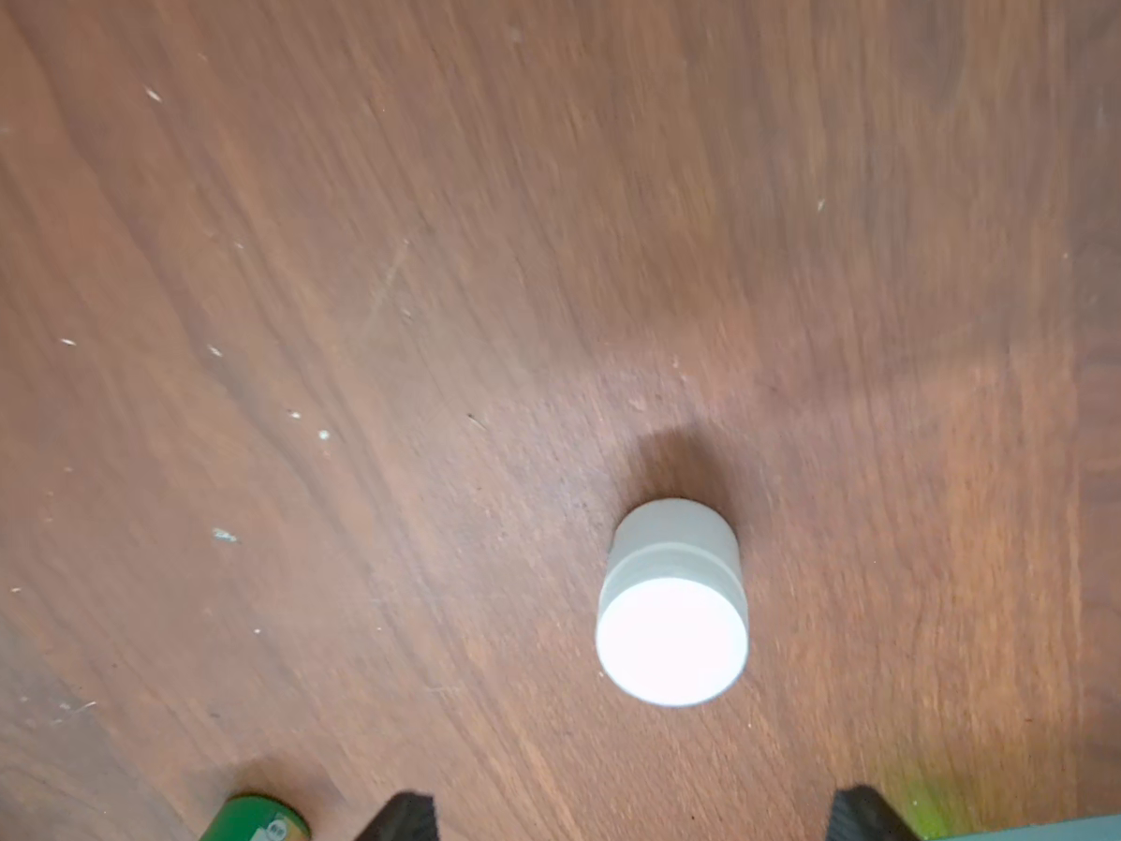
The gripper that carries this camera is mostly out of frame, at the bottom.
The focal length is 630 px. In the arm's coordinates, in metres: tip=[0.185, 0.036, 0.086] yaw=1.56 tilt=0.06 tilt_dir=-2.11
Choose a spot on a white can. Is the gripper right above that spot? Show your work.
White can: at (673, 621)
Spot straight below the gripper: (658, 644)
Offset right in the picture ~ 0.003 m
Offset up in the picture ~ 0.006 m
Picture right, in the arm's axes = (cos(yaw), sin(yaw)) = (cos(1.56), sin(1.56)) = (0.011, 1.000)
Picture up, in the arm's axes = (-sin(yaw), cos(yaw)) = (-1.000, 0.011)
Move = offset right * picture right + offset up * picture up = 0.003 * (0.011, 1.000) + 0.006 * (-1.000, 0.011) = (-0.006, 0.003) m
New position = tip + move = (0.185, 0.036) + (-0.006, 0.003) = (0.179, 0.039) m
Length of the move = sqrt((-0.006)**2 + 0.003**2) = 0.007 m
Lined up (within 0.02 m)? 0.007 < 0.02, so yes
